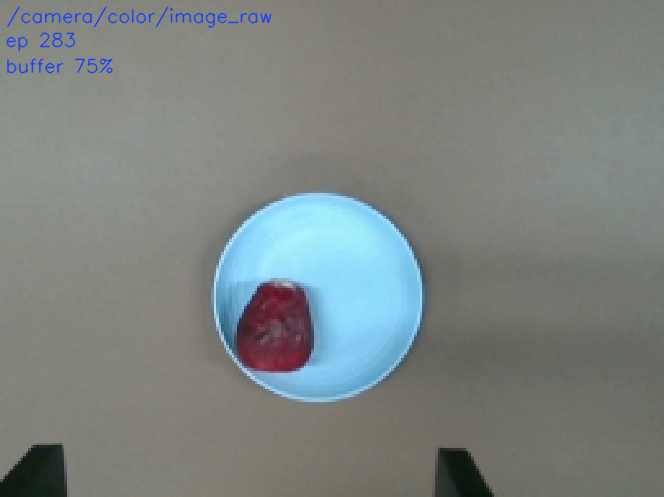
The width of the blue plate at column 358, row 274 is 20 cm.
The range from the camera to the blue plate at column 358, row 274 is 61 cm.
